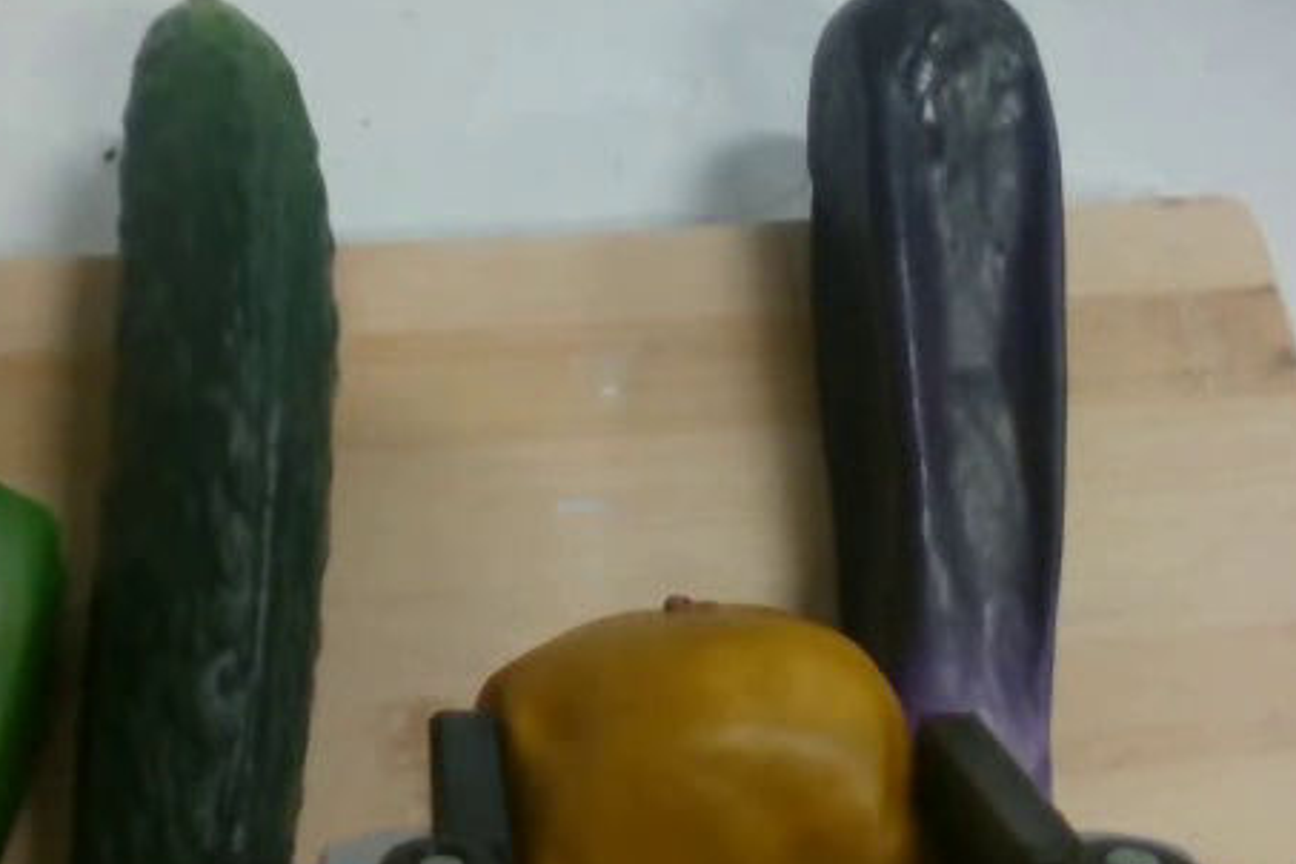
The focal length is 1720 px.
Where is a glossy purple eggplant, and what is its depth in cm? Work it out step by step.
Pixel: (931, 124)
Edges: (819, 387), (1062, 379)
Apparent span = √((1062 − 819)² + (387 − 379)²) = 243 px
Actual span ≈ 4.2 cm
Distance = focal length × actual span ÷ apparent span = 1720 × 4.2 ÷ 243 = 29.7 cm
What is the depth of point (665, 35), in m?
0.368
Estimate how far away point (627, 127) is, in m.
0.359
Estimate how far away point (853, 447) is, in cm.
31.2
